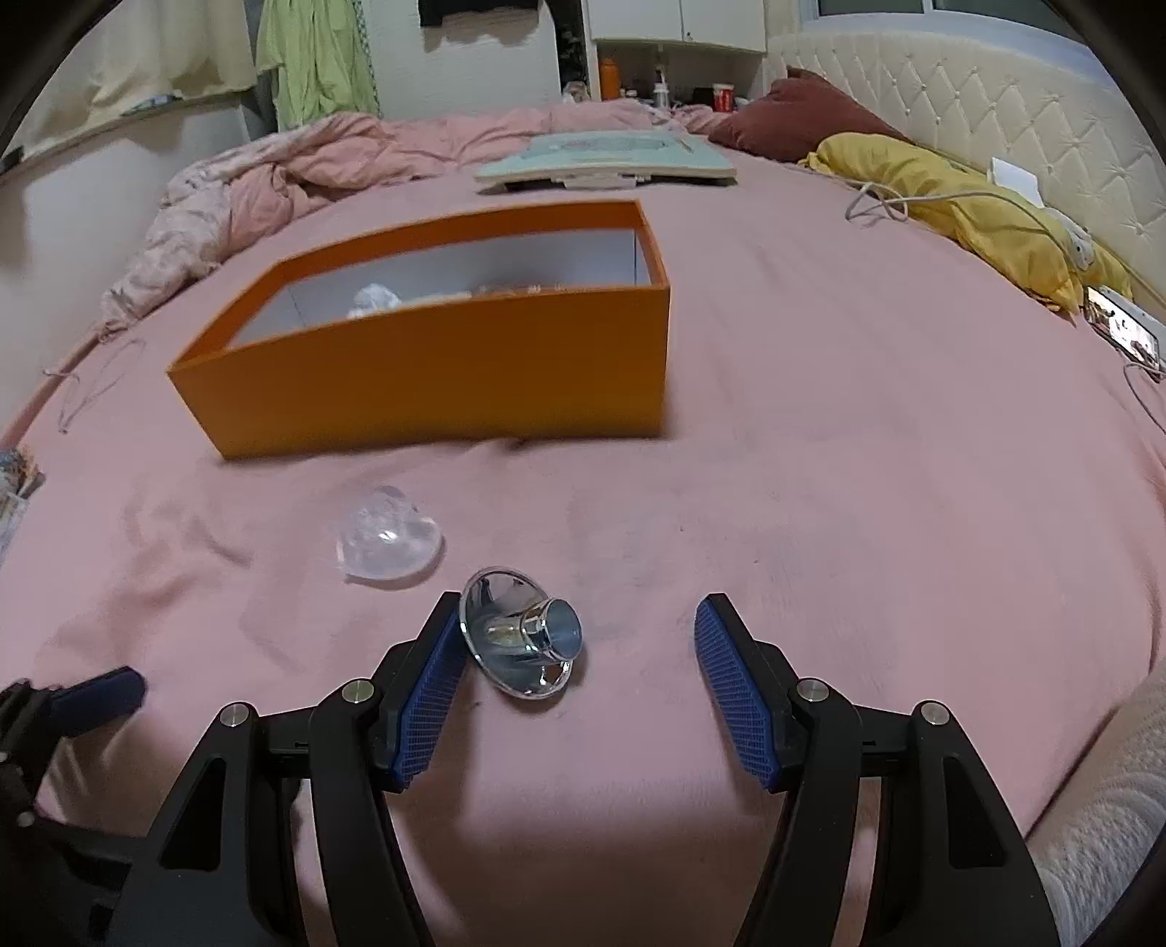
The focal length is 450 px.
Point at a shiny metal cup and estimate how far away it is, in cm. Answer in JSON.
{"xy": [525, 642], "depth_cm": 10.5}
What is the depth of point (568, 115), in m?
0.842
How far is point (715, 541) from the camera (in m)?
0.137
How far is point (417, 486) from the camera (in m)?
0.162
